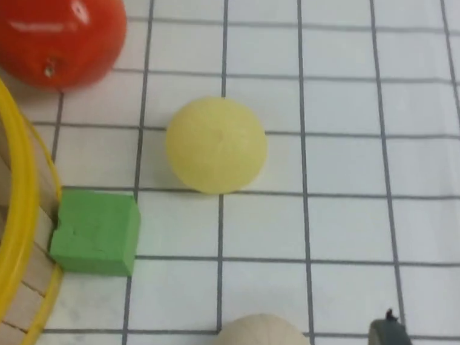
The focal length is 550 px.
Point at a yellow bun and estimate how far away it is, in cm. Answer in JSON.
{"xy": [216, 137], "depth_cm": 28.6}
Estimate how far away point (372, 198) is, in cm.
31.4
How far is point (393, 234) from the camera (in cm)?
30.6
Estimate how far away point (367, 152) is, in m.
0.325
